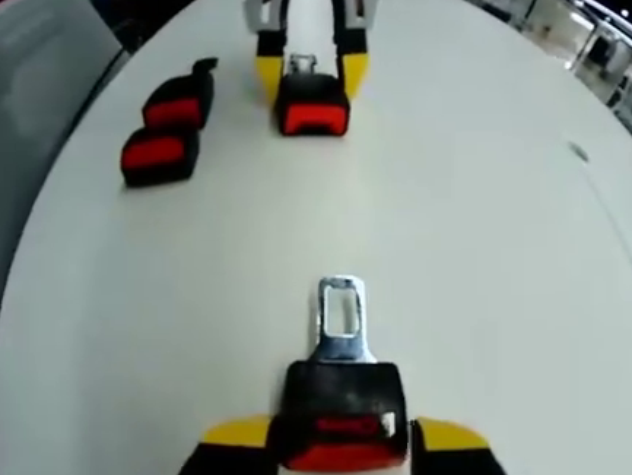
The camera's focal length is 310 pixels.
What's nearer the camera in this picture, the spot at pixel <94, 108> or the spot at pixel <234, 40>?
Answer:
the spot at pixel <94, 108>
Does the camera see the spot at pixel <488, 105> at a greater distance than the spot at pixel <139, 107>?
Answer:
yes
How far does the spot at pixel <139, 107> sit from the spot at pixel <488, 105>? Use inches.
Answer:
~14.9 in
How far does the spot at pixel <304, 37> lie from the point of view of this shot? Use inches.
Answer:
~14.2 in
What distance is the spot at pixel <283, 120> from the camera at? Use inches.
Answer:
~8.3 in
